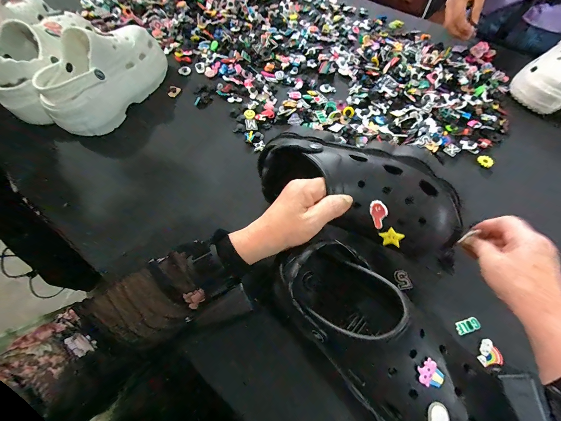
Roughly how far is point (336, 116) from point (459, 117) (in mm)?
256

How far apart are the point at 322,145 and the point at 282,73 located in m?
0.338

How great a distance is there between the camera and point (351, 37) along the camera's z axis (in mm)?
628

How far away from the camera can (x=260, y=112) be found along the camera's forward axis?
0.474 meters

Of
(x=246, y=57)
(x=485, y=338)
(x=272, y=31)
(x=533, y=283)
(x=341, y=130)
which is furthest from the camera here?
(x=272, y=31)

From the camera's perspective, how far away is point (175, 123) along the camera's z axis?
0.479m

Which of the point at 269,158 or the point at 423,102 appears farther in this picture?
the point at 423,102

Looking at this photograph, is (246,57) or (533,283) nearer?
(533,283)

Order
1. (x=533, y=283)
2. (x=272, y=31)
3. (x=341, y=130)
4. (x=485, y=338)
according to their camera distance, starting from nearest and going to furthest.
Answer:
1. (x=533, y=283)
2. (x=485, y=338)
3. (x=341, y=130)
4. (x=272, y=31)

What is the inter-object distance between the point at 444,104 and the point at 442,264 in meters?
0.355

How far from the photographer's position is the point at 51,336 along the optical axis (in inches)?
8.83

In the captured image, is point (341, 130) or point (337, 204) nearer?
point (337, 204)

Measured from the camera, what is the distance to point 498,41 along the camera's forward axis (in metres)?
0.628

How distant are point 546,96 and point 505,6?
0.929ft

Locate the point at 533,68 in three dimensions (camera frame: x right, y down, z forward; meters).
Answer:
(0.521, -0.293, 0.498)

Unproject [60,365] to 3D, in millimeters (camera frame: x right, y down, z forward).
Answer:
(-190, 134, 209)

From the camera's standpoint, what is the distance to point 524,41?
612 mm

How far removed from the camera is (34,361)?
20.1 centimetres

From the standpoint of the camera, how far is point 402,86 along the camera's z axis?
0.521m

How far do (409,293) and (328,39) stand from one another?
2.048ft

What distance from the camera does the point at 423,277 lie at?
0.343 metres

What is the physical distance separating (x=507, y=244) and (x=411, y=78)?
42.3 cm

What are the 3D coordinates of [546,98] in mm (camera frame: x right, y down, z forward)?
(538, -227, 489)
